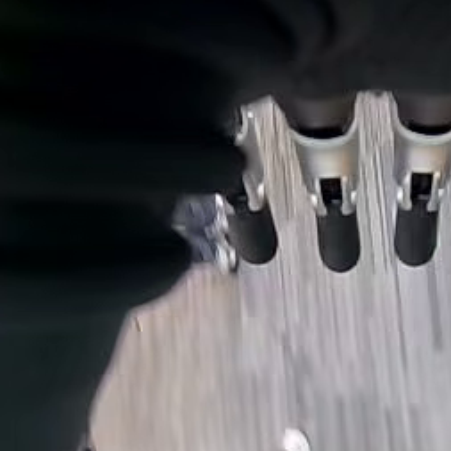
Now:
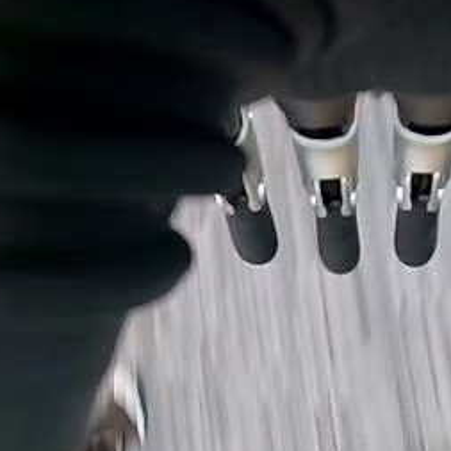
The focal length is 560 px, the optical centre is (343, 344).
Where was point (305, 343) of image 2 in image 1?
[380, 347]
